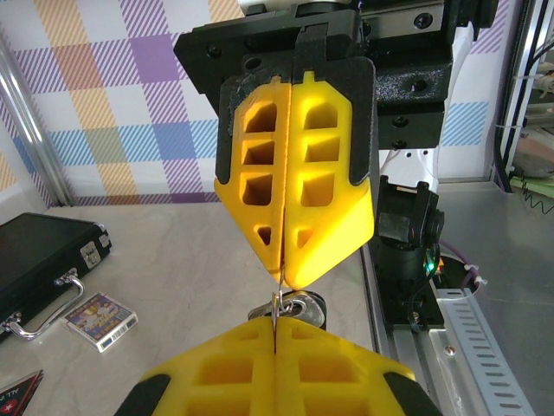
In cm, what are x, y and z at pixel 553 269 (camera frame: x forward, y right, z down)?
(47.0, 39.3, 8.4)

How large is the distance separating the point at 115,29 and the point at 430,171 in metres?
0.66

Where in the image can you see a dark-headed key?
[305, 308]

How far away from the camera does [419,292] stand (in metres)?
0.44

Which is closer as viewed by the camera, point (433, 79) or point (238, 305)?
point (433, 79)

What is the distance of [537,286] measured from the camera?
0.45 metres

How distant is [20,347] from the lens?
1.466ft

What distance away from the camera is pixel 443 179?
73.2 cm

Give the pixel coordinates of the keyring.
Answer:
[280,295]

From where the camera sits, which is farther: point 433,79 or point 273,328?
point 433,79

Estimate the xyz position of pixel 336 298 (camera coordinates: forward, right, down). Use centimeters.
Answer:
(46.9, 8.9, 12.3)

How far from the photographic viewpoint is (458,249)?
53.2 cm

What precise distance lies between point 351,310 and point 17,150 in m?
0.81

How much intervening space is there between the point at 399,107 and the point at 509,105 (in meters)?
0.64

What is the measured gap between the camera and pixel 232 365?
7.2 centimetres

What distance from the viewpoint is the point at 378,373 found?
0.06 m

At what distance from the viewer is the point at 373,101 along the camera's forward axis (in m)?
0.10

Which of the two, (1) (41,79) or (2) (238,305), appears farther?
(1) (41,79)

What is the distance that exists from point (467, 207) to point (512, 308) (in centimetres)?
25.5
